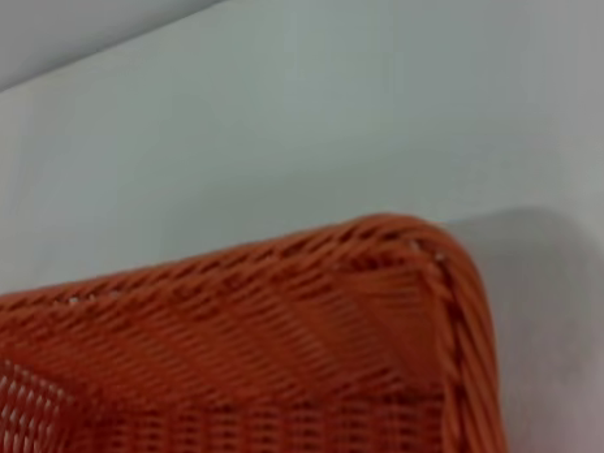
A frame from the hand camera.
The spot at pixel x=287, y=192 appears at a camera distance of 39.2 centimeters.
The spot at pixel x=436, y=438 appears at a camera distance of 29.4 centimeters.
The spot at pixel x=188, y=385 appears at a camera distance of 34.6 centimeters.
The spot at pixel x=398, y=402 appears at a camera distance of 30.7 centimeters.
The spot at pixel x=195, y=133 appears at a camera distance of 45.1 centimeters.
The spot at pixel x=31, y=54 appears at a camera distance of 57.7 centimeters.
